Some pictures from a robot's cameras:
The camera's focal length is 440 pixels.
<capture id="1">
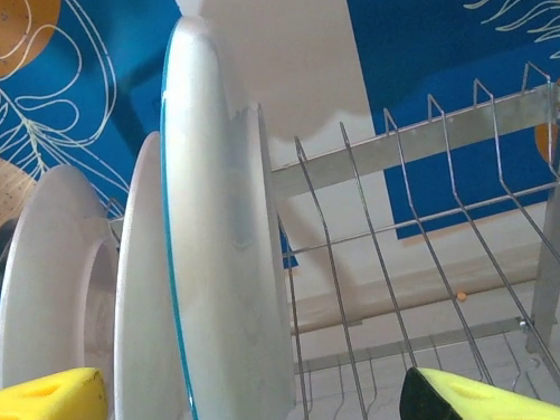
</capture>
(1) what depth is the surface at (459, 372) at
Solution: 49.0 cm
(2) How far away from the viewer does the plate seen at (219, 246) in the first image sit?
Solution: 10.9 cm
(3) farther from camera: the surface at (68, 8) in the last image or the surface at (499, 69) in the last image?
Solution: The surface at (499, 69) in the last image
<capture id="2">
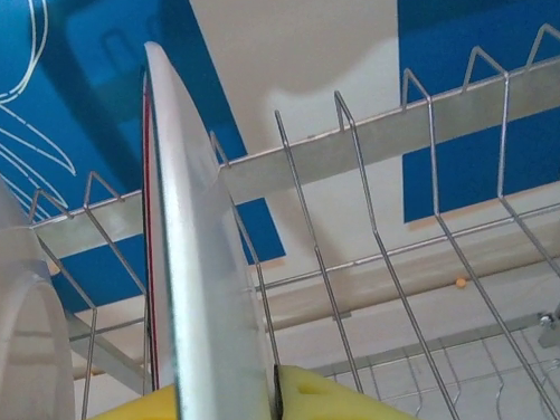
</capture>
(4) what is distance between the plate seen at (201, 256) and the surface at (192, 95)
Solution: 27.4 cm
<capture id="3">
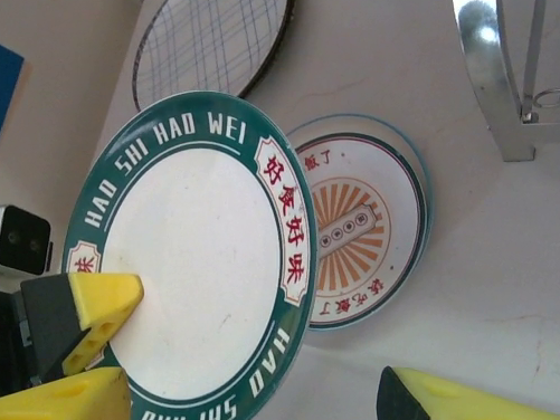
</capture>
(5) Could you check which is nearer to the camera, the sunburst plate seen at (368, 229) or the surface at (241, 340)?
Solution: The surface at (241, 340)
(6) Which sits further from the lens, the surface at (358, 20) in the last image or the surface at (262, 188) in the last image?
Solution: The surface at (358, 20) in the last image
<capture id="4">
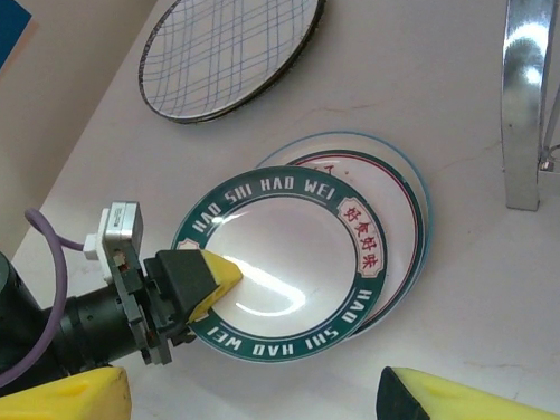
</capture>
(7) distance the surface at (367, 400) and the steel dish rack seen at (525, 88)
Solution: 23.7 cm
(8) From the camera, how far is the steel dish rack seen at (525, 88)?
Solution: 23.8 cm
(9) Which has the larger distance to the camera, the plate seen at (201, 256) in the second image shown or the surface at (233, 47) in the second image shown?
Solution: The surface at (233, 47) in the second image shown
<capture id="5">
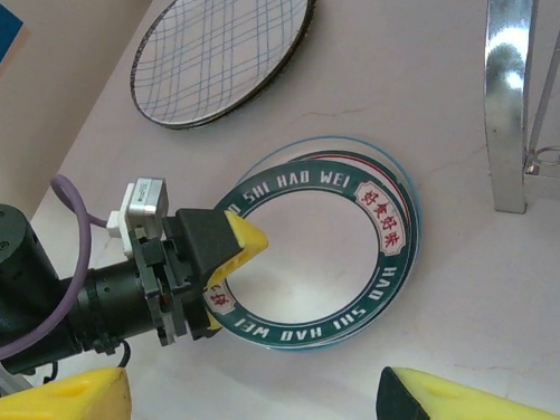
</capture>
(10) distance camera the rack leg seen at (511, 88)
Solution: 23.7 cm
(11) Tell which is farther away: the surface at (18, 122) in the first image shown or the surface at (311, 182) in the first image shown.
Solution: The surface at (18, 122) in the first image shown
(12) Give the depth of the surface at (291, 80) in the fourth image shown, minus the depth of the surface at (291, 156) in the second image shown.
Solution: 30.0 cm
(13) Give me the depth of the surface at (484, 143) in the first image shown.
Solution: 45.3 cm
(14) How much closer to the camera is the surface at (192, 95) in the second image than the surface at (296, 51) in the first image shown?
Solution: 6.6 cm
